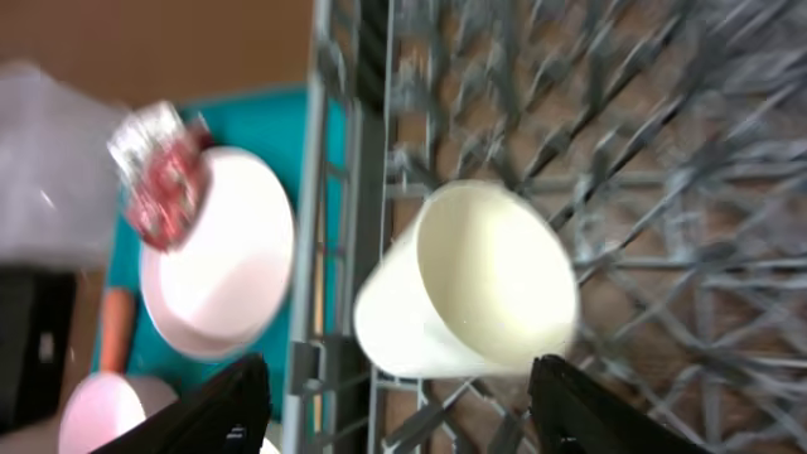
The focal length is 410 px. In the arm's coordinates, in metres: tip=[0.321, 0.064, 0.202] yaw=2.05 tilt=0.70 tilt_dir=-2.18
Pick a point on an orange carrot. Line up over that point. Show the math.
Orange carrot: pixel (115, 327)
Spot straight below the gripper: (449, 353)
Gap right in the picture ≈ -0.379 m
Gap up in the picture ≈ -0.012 m (measured in the arm's xy plane; from this camera angle, the point appears above the landing spot)
Picture right, in the arm's axes = (cos(yaw), sin(yaw)) = (cos(2.05), sin(2.05)) = (-0.461, 0.887)
Picture up, in the arm's axes = (-sin(yaw), cos(yaw)) = (-0.887, -0.461)
Move = gap right × picture right + gap up × picture up = -0.379 × (-0.461, 0.887) + (-0.012) × (-0.887, -0.461) = (0.185, -0.331) m
Goal = tip + move = (0.321, 0.064) + (0.185, -0.331) = (0.506, -0.267) m
Length of the move = √(0.185² + (-0.331)²) = 0.379 m
Lined up before the move (within 0.02 m)? 0.379 ≥ 0.02, so no
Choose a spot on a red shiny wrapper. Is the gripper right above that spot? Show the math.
Red shiny wrapper: pixel (158, 178)
Spot straight below the gripper: (449, 353)
Gap right in the picture ≈ -0.299 m
Gap up in the picture ≈ 0.124 m
Picture right, in the arm's axes = (cos(yaw), sin(yaw)) = (cos(2.05), sin(2.05)) = (-0.461, 0.887)
Picture up, in the arm's axes = (-sin(yaw), cos(yaw)) = (-0.887, -0.461)
Move = gap right × picture right + gap up × picture up = -0.299 × (-0.461, 0.887) + 0.124 × (-0.887, -0.461) = (0.028, -0.322) m
Goal = tip + move = (0.321, 0.064) + (0.028, -0.322) = (0.349, -0.258) m
Length of the move = √(0.028² + (-0.322)²) = 0.323 m
Lined up (within 0.02 m)? 0.323 ≥ 0.02, so no
